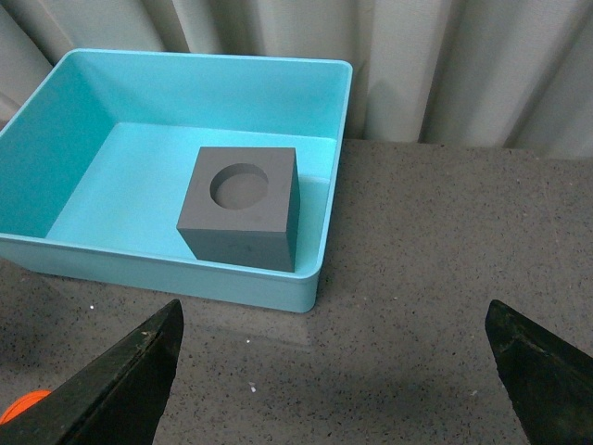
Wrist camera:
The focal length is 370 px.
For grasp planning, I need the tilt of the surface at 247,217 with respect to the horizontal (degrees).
2°.
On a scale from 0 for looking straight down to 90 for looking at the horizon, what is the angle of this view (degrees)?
33°.
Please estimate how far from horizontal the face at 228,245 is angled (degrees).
89°.
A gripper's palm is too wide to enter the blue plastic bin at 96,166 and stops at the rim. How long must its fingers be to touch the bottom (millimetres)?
98 millimetres.
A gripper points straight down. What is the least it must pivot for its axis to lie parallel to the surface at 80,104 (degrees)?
3°.
